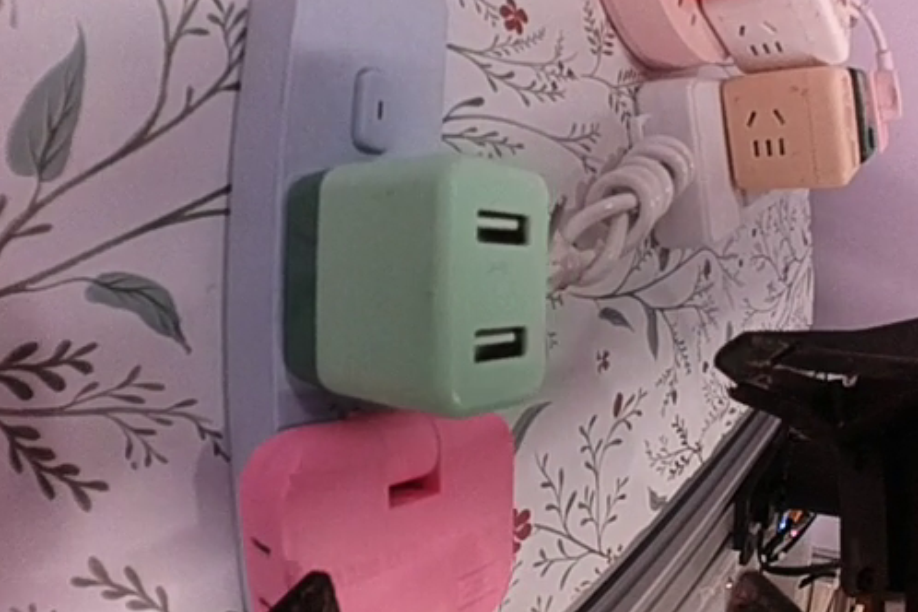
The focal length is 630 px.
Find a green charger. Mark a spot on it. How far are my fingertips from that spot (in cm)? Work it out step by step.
Where the fingertips would meet: at (533, 611), depth ≈ 9.3 cm
Green charger: at (413, 257), depth ≈ 9.2 cm
Forward = object depth - fingertip depth = 9.2 - 9.3 = -0.1 cm
Right of the fingertips ≈ -1.8 cm
Down from the fingertips ≈ -5.7 cm
Total distance = √(forward² + right² + down²) = √((-0.1)² + (-1.8)² + (-5.7)²) = 6.0 cm
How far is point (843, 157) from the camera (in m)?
0.260
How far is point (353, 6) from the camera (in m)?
0.123
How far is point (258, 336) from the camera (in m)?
0.117
